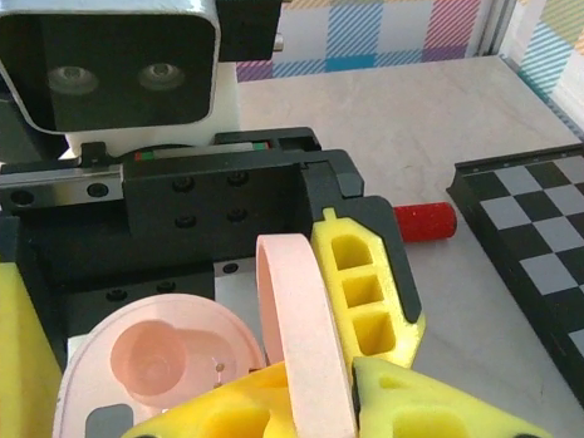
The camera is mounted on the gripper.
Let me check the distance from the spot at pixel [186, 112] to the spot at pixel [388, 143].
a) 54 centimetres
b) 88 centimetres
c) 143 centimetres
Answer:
a
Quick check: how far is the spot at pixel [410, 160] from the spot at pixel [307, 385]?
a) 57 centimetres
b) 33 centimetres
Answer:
a
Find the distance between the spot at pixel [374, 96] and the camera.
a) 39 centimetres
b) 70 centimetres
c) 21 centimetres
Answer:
b
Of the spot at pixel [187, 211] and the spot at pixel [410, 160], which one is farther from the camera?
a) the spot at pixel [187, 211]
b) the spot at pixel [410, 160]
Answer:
b
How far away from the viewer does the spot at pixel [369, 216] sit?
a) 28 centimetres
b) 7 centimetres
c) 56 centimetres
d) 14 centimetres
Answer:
d
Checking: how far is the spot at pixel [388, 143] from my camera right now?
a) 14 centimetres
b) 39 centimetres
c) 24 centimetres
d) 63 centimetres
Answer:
d
